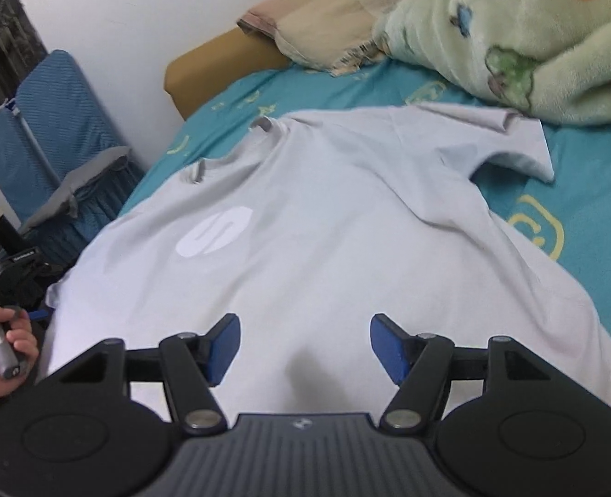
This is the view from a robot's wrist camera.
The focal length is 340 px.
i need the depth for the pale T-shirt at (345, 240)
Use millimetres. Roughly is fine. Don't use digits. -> Two hundred eighty-four millimetres
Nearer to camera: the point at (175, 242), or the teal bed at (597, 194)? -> The teal bed at (597, 194)
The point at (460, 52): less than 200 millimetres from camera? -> No
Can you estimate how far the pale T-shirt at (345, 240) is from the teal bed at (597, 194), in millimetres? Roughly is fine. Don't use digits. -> Two hundred thirty-five millimetres
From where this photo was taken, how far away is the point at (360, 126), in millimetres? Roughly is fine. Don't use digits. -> Three hundred ninety-five millimetres
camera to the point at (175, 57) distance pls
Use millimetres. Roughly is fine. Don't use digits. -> Nine hundred ninety-four millimetres
